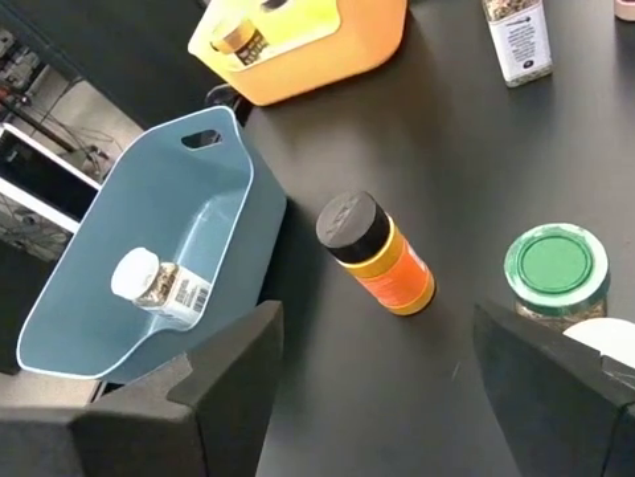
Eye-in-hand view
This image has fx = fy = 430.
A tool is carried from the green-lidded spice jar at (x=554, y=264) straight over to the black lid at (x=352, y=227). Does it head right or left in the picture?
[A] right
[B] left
[B]

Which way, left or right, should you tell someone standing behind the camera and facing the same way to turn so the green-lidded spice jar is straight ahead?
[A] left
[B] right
[B]

